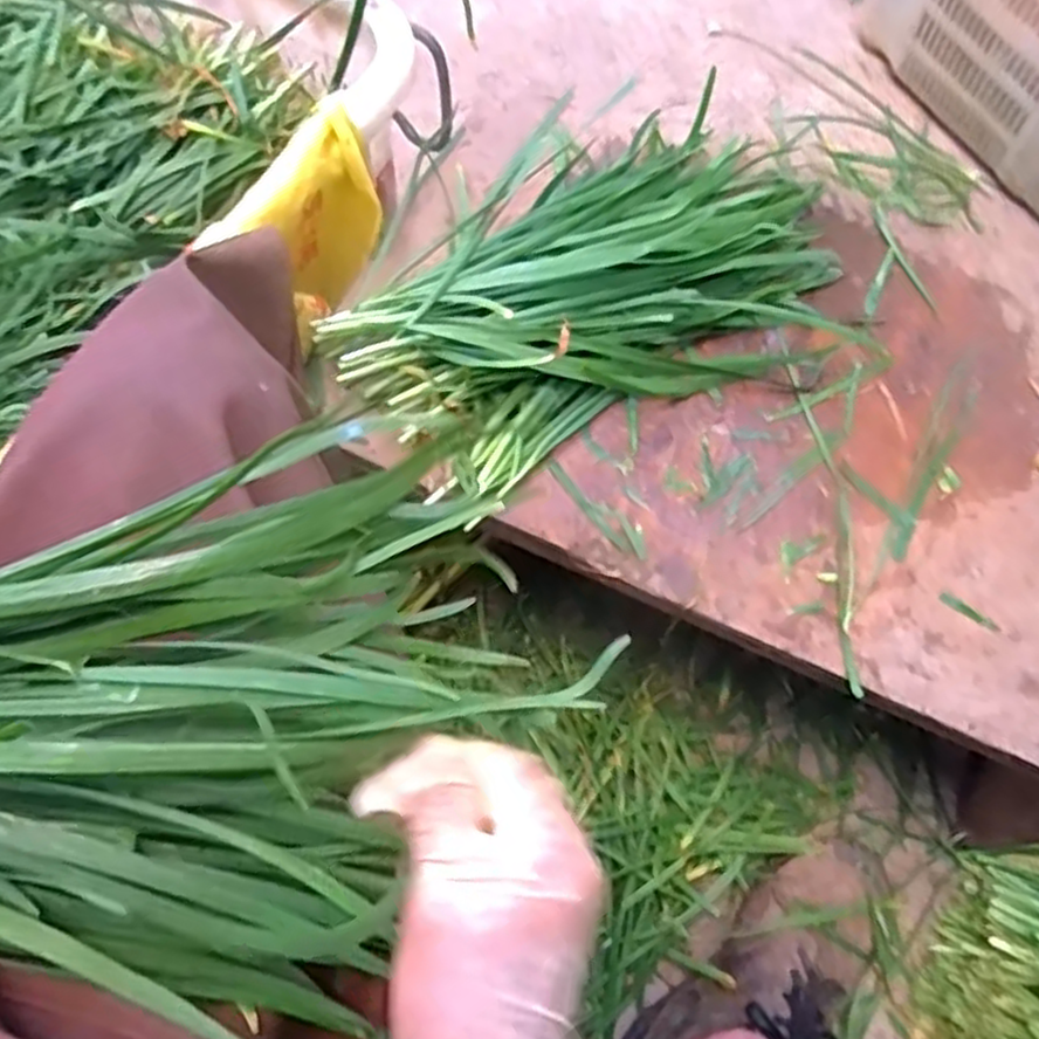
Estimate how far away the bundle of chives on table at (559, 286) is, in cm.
57.6
